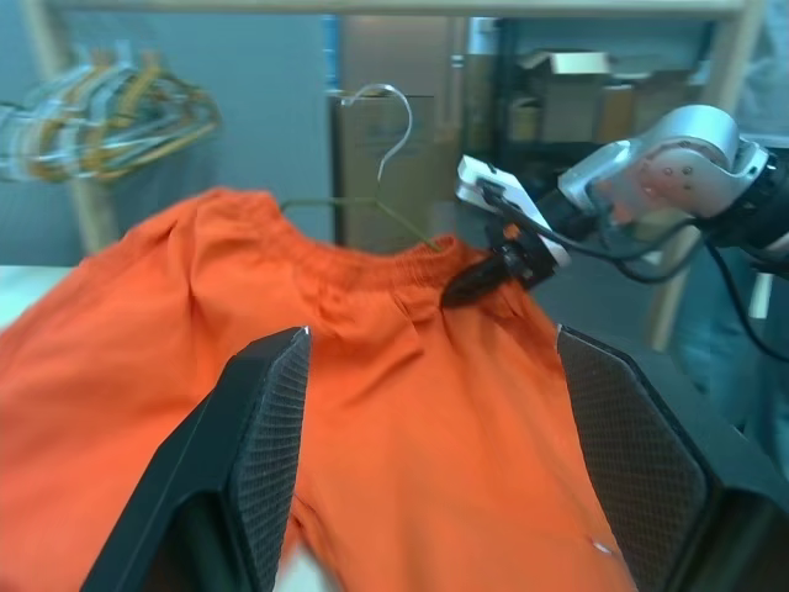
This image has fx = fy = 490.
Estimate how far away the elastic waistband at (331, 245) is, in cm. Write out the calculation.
Physical size ~ 16.7 cm
Endpoints: (253, 227), (455, 274)
Size in pixels = sqrt((455 - 253)**2 + (274 - 227)**2) = 207 px
Distance from the camera = focal length * physical size / size in pixels = 490 * 16.7 / 207 = 39.5 cm
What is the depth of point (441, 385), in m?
0.38
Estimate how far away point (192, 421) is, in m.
0.07
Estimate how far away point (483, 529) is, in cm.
27.2
